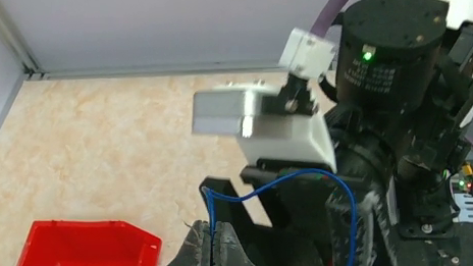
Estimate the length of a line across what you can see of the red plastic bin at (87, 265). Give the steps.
True size ≈ 18.7 cm
Edge pixels: (17, 263), (156, 263)
Apparent size = 156 - 17 = 139 px
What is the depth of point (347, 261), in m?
0.22
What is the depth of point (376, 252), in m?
0.23
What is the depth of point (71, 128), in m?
0.83
